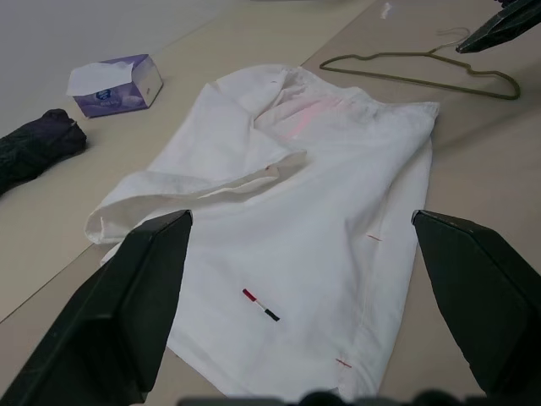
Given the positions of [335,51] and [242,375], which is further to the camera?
[335,51]

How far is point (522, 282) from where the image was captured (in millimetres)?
62

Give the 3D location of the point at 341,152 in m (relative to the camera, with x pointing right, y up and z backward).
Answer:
(0.073, 0.052, -0.331)

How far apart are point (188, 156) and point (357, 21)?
0.48 metres

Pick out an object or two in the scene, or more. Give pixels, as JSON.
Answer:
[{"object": "olive wire hanger", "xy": [423, 77]}]

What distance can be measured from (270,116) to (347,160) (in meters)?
0.12

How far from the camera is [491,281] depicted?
6.8cm

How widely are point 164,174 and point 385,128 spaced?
23.2cm

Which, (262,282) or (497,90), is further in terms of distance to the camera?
(497,90)

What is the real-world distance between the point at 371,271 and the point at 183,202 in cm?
18.1

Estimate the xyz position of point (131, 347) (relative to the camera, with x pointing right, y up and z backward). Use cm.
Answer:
(-2.6, -2.7, -6.2)

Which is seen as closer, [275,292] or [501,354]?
[501,354]

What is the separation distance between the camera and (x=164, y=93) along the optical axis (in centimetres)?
57.1

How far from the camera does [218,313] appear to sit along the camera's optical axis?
234mm

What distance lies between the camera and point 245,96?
0.43m

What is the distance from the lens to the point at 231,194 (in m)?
0.32

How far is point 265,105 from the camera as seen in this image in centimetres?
40.9

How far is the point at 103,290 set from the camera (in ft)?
0.20
